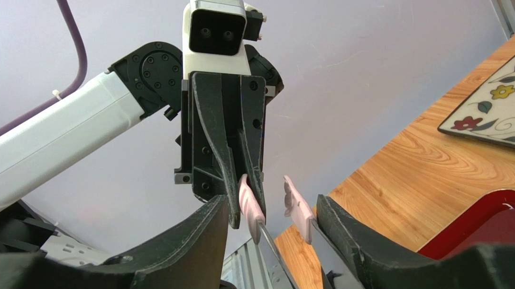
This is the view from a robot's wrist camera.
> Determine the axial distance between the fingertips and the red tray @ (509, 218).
103 millimeters
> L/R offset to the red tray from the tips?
Right by 285 millimeters
